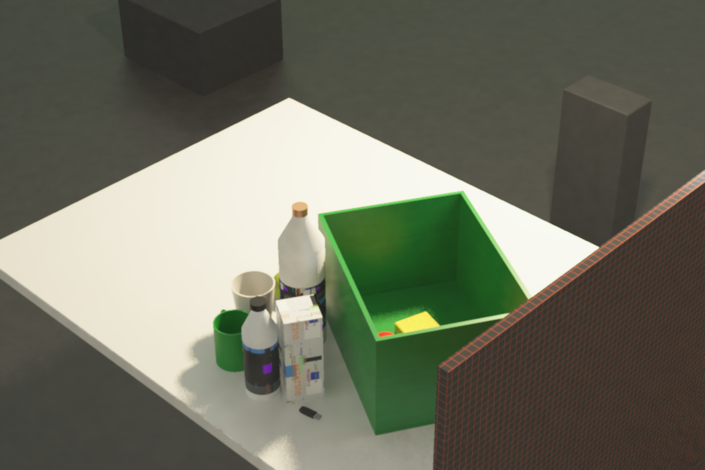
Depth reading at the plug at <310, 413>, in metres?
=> 2.30 m
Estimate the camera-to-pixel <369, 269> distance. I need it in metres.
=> 2.56 m
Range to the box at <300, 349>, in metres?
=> 2.26 m
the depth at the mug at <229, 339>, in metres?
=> 2.36 m
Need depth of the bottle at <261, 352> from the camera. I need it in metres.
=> 2.27 m
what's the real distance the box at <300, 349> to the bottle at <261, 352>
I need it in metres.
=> 0.07 m
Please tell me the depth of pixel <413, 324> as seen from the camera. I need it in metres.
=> 2.47 m
